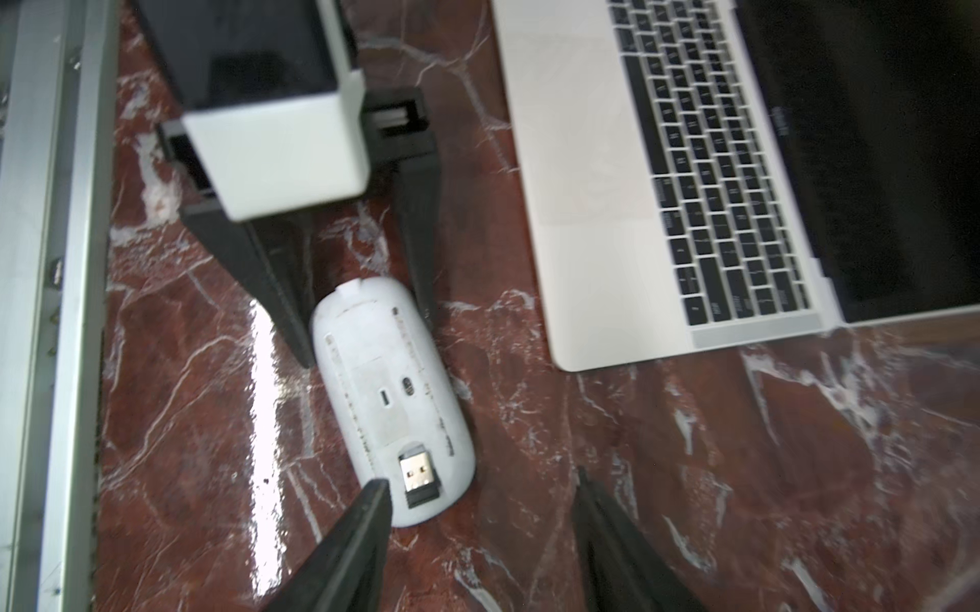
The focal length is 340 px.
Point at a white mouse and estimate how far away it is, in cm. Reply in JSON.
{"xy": [389, 389], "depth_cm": 16.4}
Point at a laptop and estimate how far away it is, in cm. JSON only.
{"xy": [750, 143], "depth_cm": 26.3}
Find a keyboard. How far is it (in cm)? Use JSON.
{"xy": [736, 271], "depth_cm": 23.6}
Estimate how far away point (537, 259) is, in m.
0.211
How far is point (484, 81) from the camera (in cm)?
24.2
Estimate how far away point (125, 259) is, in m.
0.178
